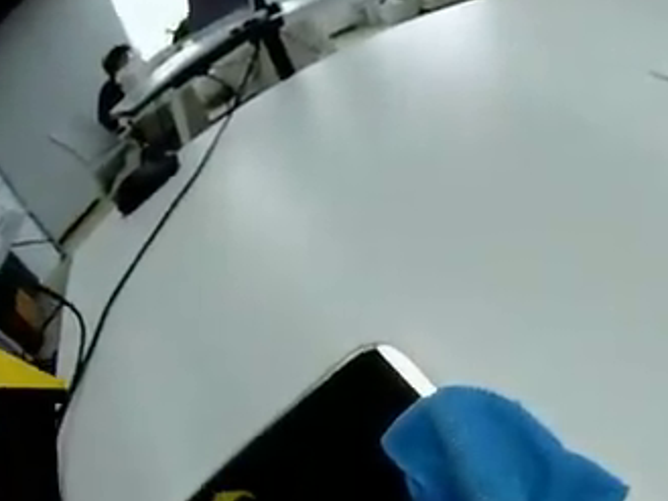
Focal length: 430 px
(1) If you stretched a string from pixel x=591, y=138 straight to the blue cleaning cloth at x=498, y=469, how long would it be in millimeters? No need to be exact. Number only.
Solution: 226
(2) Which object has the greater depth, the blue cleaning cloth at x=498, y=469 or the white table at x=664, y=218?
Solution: white table
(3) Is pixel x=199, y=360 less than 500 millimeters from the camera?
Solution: Yes.
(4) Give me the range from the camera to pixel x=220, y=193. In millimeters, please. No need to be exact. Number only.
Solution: 396
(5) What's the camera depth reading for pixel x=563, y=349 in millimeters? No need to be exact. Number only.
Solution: 143
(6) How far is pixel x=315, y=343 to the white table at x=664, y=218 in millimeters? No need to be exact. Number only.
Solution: 185
